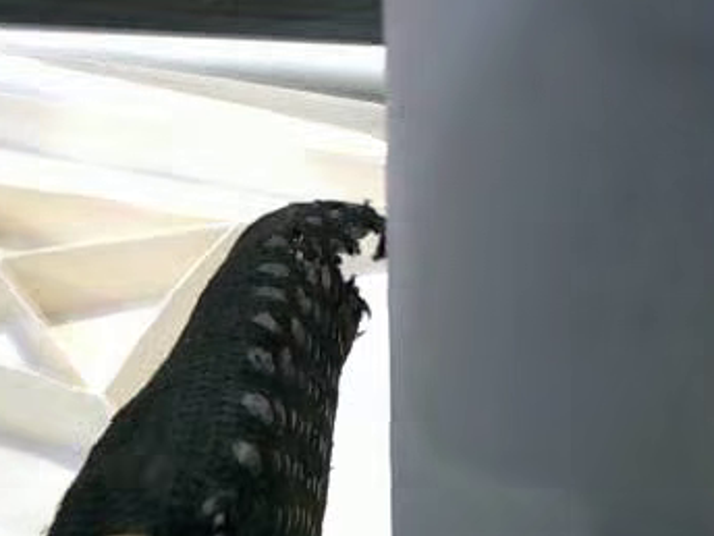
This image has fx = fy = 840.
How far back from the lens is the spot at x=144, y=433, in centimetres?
Roughly 6.5 centimetres.
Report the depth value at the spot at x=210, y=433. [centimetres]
About 6.4 centimetres.
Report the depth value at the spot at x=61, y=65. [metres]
Maybe 0.481 metres.
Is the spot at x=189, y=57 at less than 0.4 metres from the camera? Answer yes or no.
no
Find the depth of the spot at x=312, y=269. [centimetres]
I'd say 8.1 centimetres.
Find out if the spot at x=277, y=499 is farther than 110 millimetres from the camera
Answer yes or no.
no
